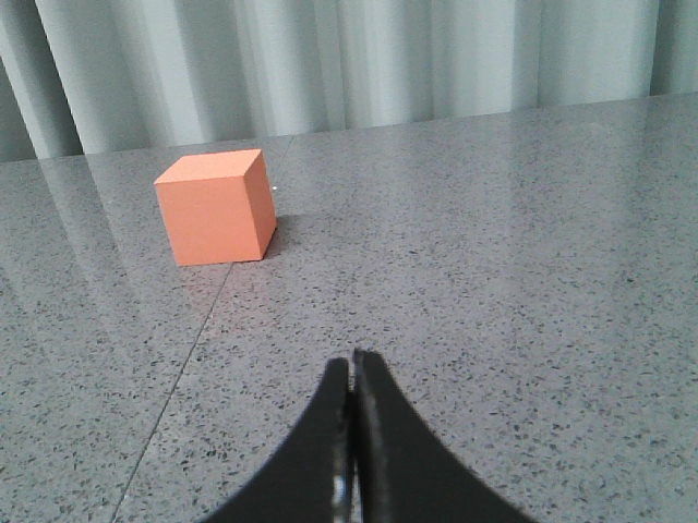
In reality, the orange cube near x=216, y=204 is 7.9 centimetres wide.
